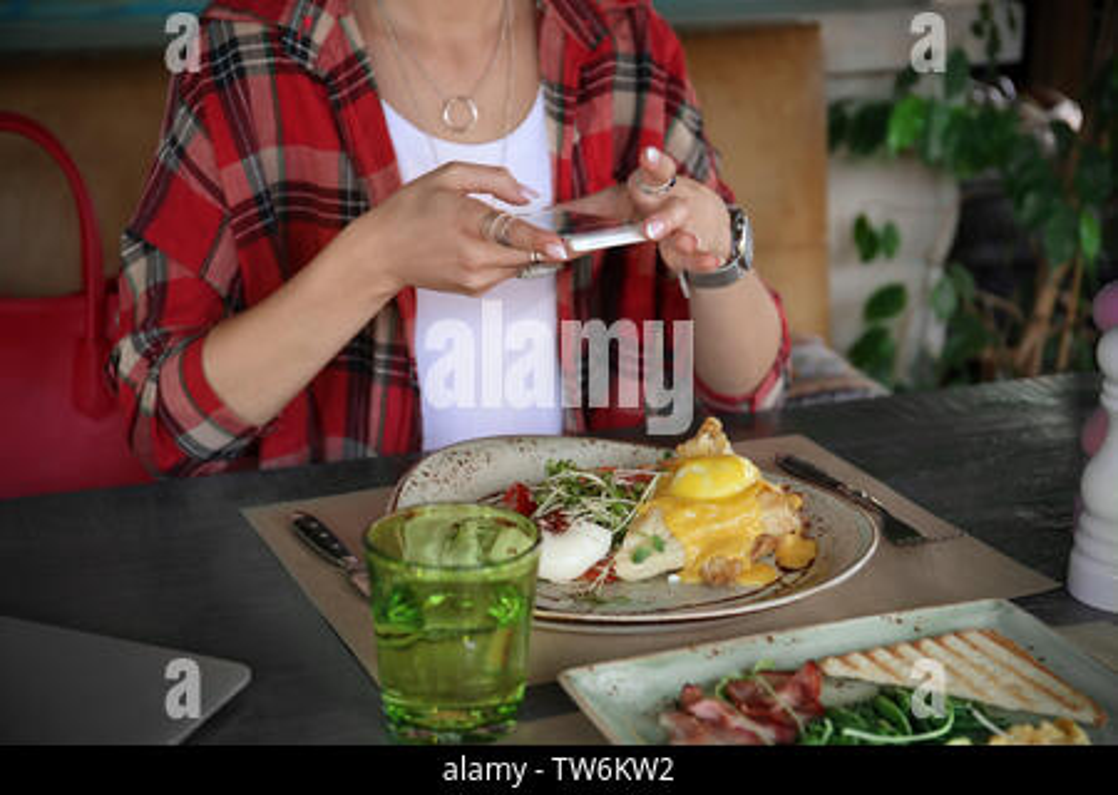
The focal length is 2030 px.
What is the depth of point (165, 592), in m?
1.09
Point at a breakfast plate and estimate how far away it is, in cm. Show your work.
Location: (647, 595)
Opposite edges: (403, 480), (845, 580)
Size in pixels = √((845 − 403)² + (580 − 480)²) = 453 px
Physical size ≈ 24.9 cm
Depth = focal length × physical size ÷ size in pixels = 2030 × 24.9 ÷ 453 = 111.6 cm
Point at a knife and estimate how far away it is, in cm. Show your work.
Location: (855, 495)
Opposite edges: (778, 455), (922, 542)
Size in pixels = √((922 − 778)² + (542 − 455)²) = 168 px
Physical size ≈ 9.5 cm
Depth = focal length × physical size ÷ size in pixels = 2030 × 9.5 ÷ 168 = 114.8 cm
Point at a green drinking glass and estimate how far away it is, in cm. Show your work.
Location: (453, 619)
Opposite edges: (448, 741), (455, 505)
Size in pixels = √((455 − 448)² + (741 − 505)²) = 236 px
Physical size ≈ 10.9 cm
Depth = focal length × physical size ÷ size in pixels = 2030 × 10.9 ÷ 236 = 93.8 cm
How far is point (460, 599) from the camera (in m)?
0.93
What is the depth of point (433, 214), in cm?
125.5
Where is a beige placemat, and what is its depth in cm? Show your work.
Location: (587, 647)
Opposite edges: (296, 580), (1049, 580)
Size in pixels = 1049 − 296 = 753 px
Physical size ≈ 40.5 cm
Depth = focal length × physical size ÷ size in pixels = 2030 × 40.5 ÷ 753 = 109.2 cm
